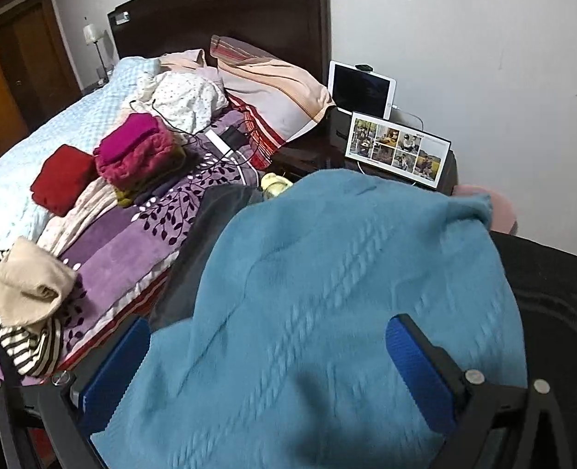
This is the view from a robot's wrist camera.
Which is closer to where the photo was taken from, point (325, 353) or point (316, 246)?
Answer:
point (325, 353)
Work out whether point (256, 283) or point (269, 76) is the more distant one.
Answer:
point (269, 76)
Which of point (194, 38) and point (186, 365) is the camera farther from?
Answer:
point (194, 38)
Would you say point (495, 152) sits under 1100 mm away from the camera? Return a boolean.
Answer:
true
